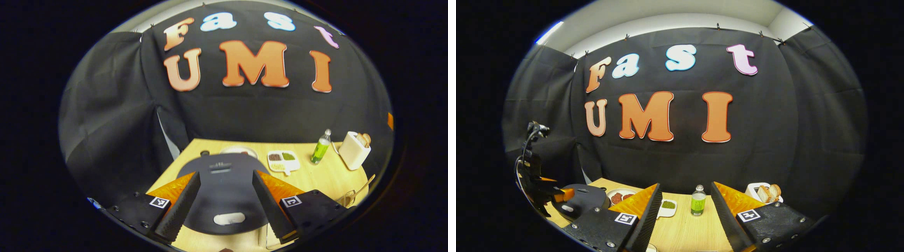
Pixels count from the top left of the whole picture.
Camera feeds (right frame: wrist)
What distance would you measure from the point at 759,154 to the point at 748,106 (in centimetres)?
33.2

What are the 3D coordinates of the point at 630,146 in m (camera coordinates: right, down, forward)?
(-0.313, 0.141, 0.729)

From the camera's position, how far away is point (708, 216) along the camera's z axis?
417mm

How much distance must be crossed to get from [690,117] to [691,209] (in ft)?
1.751

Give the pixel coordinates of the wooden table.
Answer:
(682, 231)

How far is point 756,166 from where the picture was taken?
0.612m

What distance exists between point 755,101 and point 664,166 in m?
0.703

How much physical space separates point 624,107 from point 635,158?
1.210ft

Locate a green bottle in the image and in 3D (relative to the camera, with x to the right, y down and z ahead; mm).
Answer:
[698,200], at (73, 342, 408)

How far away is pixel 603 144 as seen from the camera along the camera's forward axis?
732mm

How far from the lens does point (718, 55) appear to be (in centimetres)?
65.2

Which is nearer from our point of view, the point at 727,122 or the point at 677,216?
the point at 677,216

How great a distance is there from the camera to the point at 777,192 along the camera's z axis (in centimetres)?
28.7

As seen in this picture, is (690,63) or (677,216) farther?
(690,63)

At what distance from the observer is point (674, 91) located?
68.5 centimetres

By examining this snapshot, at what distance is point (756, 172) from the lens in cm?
61.1

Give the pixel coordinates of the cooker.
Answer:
[583,196]

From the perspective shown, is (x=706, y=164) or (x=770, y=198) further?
(x=706, y=164)

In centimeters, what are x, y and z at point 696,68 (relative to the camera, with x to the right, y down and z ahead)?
(9.8, -39.1, 66.9)

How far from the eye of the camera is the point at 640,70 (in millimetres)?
694
